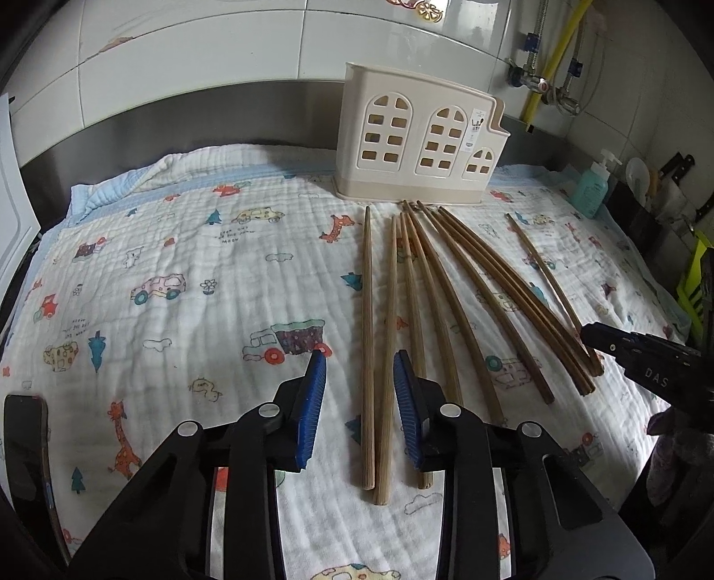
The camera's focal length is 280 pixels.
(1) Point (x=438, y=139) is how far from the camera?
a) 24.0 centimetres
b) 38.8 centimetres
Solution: a) 24.0 centimetres
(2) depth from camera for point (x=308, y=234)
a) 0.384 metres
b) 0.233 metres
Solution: b) 0.233 metres
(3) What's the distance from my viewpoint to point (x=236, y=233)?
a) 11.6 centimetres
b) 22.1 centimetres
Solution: b) 22.1 centimetres
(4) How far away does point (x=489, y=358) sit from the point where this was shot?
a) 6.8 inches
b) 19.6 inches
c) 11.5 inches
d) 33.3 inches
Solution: a) 6.8 inches
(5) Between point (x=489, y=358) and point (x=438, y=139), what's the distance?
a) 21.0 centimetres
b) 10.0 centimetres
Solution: a) 21.0 centimetres
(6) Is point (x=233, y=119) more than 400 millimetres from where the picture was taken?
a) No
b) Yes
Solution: a) No
